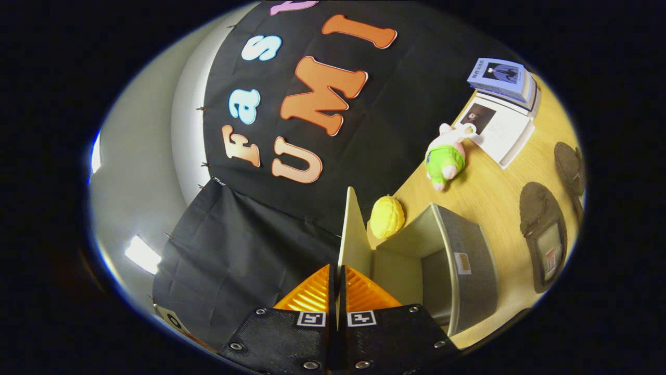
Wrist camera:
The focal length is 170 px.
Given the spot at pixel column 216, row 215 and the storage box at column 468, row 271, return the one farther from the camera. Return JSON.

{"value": "spot at pixel column 216, row 215"}

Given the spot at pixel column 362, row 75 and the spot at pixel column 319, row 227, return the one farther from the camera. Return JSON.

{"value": "spot at pixel column 319, row 227"}

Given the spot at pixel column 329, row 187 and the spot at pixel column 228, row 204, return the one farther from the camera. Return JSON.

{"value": "spot at pixel column 228, row 204"}

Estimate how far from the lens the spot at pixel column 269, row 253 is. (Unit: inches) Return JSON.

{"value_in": 40.6}

